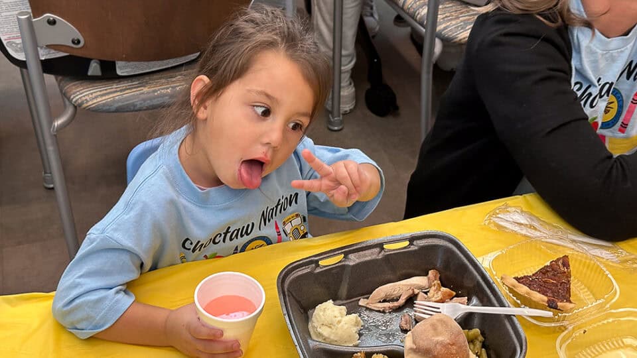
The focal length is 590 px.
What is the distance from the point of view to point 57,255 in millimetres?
1940

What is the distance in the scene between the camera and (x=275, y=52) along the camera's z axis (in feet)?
2.95

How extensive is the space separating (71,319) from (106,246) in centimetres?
10

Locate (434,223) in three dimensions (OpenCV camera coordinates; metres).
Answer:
(0.20, 0.08, 1.01)

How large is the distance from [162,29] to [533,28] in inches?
32.1

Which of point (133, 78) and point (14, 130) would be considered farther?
point (14, 130)

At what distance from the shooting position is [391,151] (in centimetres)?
253

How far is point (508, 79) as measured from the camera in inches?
42.6

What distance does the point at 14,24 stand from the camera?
1.50 metres

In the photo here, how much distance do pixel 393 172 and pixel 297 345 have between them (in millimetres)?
1748

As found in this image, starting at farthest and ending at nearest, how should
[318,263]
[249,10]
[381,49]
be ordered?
1. [381,49]
2. [249,10]
3. [318,263]

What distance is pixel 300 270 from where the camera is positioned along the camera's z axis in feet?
2.74

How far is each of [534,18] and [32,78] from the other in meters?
1.13

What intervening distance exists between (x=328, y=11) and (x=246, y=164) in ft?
5.79

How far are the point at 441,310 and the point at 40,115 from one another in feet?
3.73

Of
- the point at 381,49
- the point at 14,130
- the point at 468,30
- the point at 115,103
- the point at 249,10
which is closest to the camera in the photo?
the point at 249,10

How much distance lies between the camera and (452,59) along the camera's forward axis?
2.94m

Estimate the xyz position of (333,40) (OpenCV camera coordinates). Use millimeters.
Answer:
(60, -560, 2404)

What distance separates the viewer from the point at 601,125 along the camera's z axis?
1.26 m

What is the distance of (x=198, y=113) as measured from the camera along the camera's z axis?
922 mm

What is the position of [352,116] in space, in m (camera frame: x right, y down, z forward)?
(0.16, -0.29, 2.74)

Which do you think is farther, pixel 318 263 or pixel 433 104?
pixel 433 104

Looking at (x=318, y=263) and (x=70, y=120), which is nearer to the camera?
(x=318, y=263)
